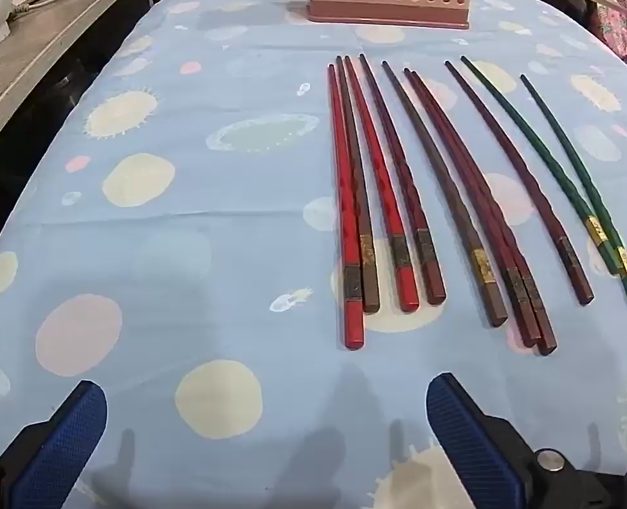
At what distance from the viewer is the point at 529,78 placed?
0.311 meters

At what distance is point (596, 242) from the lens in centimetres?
19.7

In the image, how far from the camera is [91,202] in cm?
21.6

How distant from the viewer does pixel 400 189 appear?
8.67 inches

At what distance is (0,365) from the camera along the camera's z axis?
15.0 centimetres

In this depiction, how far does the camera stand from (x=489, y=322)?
0.171 meters

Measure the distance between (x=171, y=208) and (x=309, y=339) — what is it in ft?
0.360

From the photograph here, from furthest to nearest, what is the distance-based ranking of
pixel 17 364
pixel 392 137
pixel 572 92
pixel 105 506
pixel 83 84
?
pixel 83 84 → pixel 572 92 → pixel 392 137 → pixel 17 364 → pixel 105 506

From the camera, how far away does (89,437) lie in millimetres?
89

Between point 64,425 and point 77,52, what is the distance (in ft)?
2.075

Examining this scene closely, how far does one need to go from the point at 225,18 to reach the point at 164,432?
42.4 cm

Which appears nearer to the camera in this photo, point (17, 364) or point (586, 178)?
point (17, 364)

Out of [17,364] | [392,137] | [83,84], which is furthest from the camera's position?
[83,84]

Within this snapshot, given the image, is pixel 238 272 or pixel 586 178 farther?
pixel 586 178

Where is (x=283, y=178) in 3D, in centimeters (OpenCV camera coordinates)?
(-1.7, -4.4, 22.5)

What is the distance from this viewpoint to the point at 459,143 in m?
0.240

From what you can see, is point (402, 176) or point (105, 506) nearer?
point (105, 506)

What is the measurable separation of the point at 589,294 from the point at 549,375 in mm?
54

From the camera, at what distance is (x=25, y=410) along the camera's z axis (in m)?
0.138

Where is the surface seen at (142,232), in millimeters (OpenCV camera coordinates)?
(-93, -13, 202)

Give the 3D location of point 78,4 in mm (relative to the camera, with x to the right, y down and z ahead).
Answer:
(-250, -285, 317)

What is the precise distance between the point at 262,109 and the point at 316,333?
17.3 cm

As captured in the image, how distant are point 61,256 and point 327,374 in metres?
0.160
